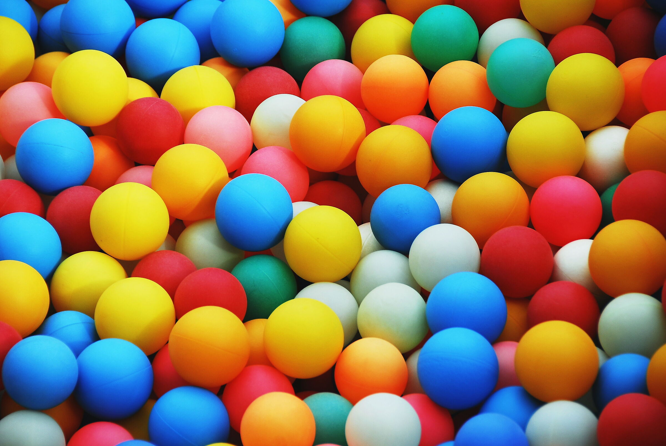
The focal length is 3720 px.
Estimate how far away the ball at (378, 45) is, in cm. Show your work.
Edge pixels: (351, 56), (415, 56)
Actual size ≈ 6.4 cm
Apparent size = 415 - 351 = 64 px
Depth = focal length * actual size / apparent size = 3720 * 6.4 / 64 = 372.0 cm
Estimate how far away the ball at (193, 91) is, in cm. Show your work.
Edge pixels: (162, 99), (224, 76)
Actual size ≈ 6.5 cm
Apparent size = sqrt((224 - 162)^2 + (99 - 76)^2) = 66 px
Depth = focal length * actual size / apparent size = 3720 * 6.5 / 66 = 366.4 cm
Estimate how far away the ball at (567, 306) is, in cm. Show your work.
Edge pixels: (527, 311), (599, 311)
Actual size ≈ 6.5 cm
Apparent size = 599 - 527 = 72 px
Depth = focal length * actual size / apparent size = 3720 * 6.5 / 72 = 335.8 cm
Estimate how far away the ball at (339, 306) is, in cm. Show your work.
Edge pixels: (301, 290), (353, 338)
Actual size ≈ 6.6 cm
Apparent size = sqrt((353 - 301)^2 + (338 - 290)^2) = 71 px
Depth = focal length * actual size / apparent size = 3720 * 6.6 / 71 = 345.8 cm
